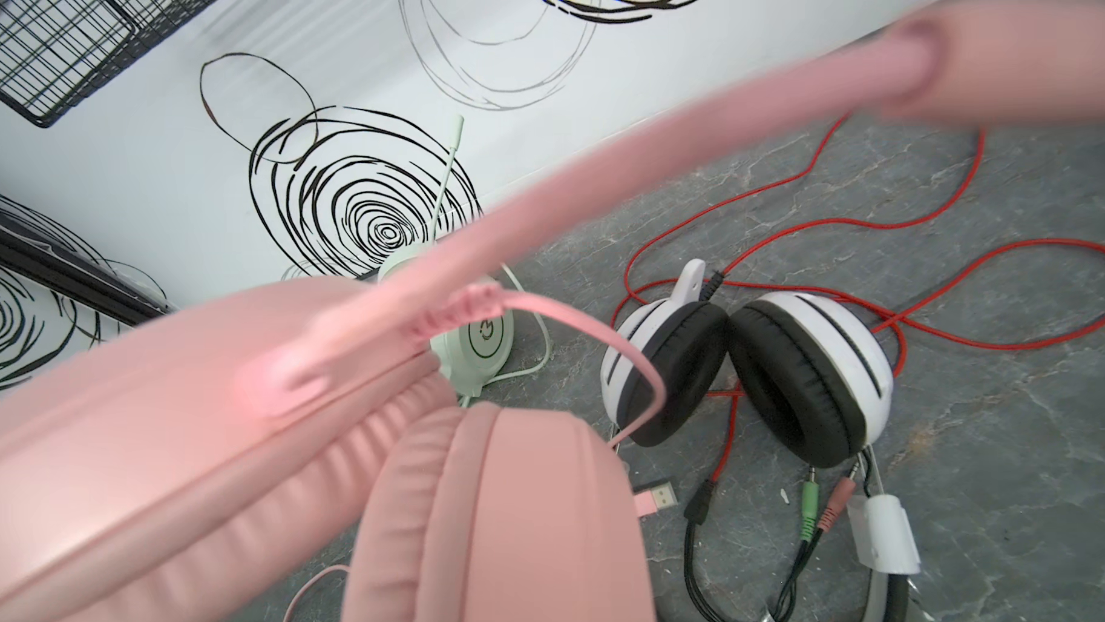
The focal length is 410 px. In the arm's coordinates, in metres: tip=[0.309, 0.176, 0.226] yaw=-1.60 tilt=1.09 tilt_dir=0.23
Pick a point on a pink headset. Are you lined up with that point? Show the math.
Pink headset: pixel (139, 526)
Spot straight below the gripper: (686, 617)
Offset right in the picture ≈ -0.048 m
Offset up in the picture ≈ 0.008 m
Picture right, in the arm's axes = (cos(yaw), sin(yaw)) = (cos(-1.60), sin(-1.60)) = (-0.029, -1.000)
Picture up, in the arm's axes = (-sin(yaw), cos(yaw)) = (1.000, -0.029)
Move = offset right × picture right + offset up × picture up = -0.048 × (-0.029, -1.000) + 0.008 × (1.000, -0.029) = (0.009, 0.048) m
Target = tip + move = (0.309, 0.176) + (0.009, 0.048) = (0.318, 0.224) m
Length of the move = √(0.009² + 0.048²) = 0.049 m
Lined up (within 0.02 m)? 0.049 ≥ 0.02, so no
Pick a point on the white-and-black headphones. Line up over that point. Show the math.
White-and-black headphones: pixel (809, 359)
Spot straight below the gripper: (686, 617)
Offset right in the picture ≈ 0.095 m
Offset up in the picture ≈ 0.102 m
Picture right, in the arm's axes = (cos(yaw), sin(yaw)) = (cos(-1.60), sin(-1.60)) = (-0.029, -1.000)
Picture up, in the arm's axes = (-sin(yaw), cos(yaw)) = (1.000, -0.029)
Move = offset right × picture right + offset up × picture up = 0.095 × (-0.029, -1.000) + 0.102 × (1.000, -0.029) = (0.099, -0.098) m
Target = tip + move = (0.309, 0.176) + (0.099, -0.098) = (0.408, 0.078) m
Length of the move = √(0.099² + (-0.098)²) = 0.139 m
Lined up to begin with (within 0.02 m)? 0.139 ≥ 0.02, so no
